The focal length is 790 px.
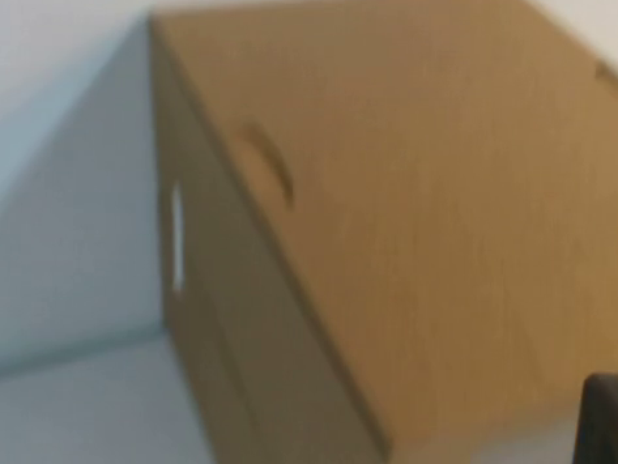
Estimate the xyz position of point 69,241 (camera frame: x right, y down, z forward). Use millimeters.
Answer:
(-157, 6, 530)

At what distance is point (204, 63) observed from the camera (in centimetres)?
42.5

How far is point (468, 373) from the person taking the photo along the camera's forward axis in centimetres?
28.1

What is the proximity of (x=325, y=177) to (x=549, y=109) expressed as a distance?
13.3cm

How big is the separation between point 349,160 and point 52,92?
0.20 m

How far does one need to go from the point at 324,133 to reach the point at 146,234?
21.0 centimetres

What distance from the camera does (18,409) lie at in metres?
0.54

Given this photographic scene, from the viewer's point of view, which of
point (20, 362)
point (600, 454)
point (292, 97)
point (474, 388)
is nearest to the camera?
point (600, 454)

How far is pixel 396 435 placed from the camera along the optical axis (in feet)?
0.86

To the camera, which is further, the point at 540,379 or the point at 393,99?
the point at 393,99

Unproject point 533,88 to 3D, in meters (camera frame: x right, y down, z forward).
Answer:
(0.120, -0.077, 0.425)

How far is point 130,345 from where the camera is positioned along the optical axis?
0.59 m

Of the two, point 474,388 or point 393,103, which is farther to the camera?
point 393,103

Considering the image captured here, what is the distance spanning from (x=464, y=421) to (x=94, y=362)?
37.3 cm

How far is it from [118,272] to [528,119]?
0.995ft

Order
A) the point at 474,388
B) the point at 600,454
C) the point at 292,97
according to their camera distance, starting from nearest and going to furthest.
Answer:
the point at 600,454
the point at 474,388
the point at 292,97

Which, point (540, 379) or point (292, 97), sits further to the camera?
point (292, 97)

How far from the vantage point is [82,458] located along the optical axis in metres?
0.51

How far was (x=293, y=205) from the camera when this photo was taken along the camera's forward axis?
34.3cm

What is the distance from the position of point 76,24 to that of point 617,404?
40.8 centimetres

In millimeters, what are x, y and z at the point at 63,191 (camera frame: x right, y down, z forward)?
(-154, -25, 507)

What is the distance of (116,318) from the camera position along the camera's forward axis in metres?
0.58

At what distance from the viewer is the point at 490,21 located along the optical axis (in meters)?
0.48
